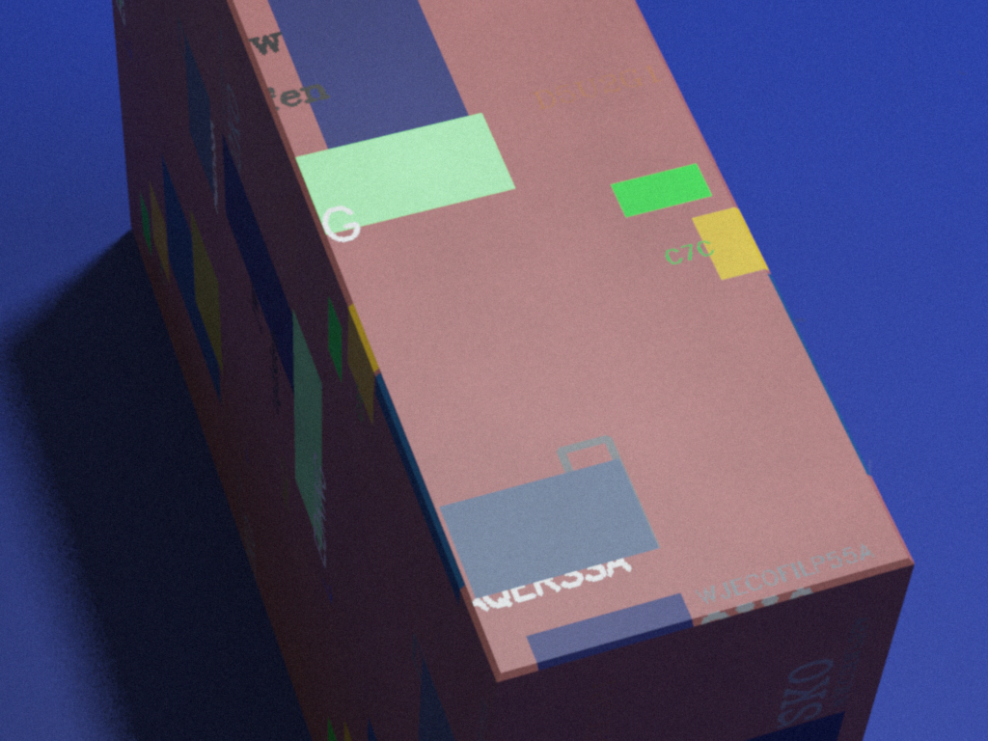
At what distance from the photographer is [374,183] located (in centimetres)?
46.6

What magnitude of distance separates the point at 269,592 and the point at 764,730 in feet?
0.560

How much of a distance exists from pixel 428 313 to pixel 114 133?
25.2cm

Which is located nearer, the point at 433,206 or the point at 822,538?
the point at 822,538

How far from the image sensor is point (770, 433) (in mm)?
442

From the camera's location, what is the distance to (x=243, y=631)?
61.5 centimetres

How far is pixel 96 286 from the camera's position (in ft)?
2.175

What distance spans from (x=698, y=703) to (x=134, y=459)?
0.729 ft

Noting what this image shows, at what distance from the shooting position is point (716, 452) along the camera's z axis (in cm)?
44.0

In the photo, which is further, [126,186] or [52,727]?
[126,186]

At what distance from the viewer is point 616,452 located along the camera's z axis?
439mm

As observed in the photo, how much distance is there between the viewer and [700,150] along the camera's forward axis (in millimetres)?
472

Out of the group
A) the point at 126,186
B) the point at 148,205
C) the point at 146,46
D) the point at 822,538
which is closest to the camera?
the point at 822,538

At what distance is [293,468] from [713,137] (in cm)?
19.1

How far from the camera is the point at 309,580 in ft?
1.816

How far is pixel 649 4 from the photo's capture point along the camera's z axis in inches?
28.25

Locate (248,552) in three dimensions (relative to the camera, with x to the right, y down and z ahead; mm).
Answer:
(-50, 37, 621)

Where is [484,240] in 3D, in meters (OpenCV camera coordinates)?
(-0.001, -0.019, 0.460)

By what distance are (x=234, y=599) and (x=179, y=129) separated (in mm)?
104

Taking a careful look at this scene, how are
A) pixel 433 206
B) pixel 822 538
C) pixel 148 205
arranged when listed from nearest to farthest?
pixel 822 538 → pixel 433 206 → pixel 148 205

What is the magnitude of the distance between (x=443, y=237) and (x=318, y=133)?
0.027m

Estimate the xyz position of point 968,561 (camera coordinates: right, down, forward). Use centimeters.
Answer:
(9.8, 3.9, 63.2)
